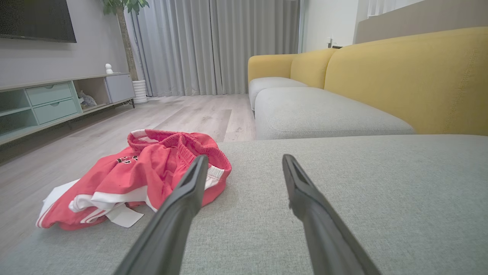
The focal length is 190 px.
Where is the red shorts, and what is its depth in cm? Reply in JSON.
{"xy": [152, 171], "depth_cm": 22.9}
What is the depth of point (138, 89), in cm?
299.4
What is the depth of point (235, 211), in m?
0.244
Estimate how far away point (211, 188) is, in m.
0.254
